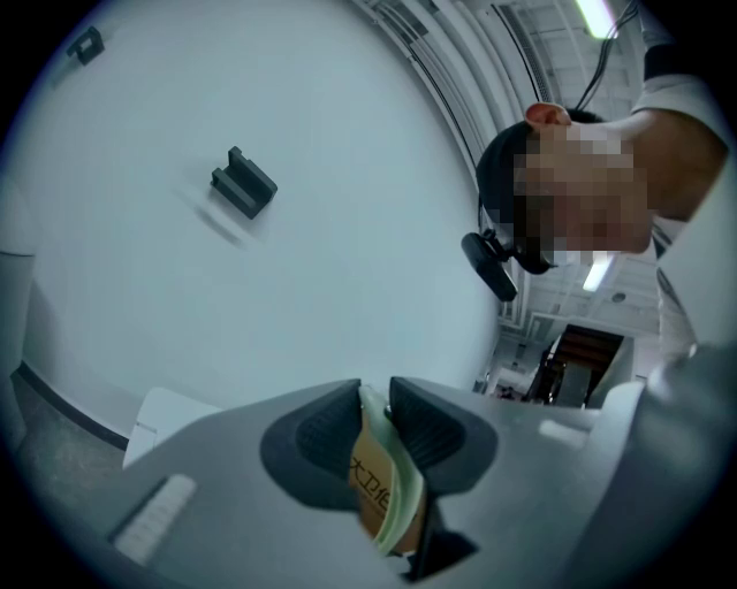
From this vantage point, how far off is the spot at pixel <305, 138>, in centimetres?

~47.9cm

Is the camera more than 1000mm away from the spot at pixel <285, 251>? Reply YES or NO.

NO

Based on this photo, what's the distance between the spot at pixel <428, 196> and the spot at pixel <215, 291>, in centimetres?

~115.5cm

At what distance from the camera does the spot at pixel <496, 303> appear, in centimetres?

~275.1cm

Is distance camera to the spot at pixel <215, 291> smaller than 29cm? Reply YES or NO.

NO

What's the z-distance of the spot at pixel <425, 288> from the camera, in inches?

~41.7in

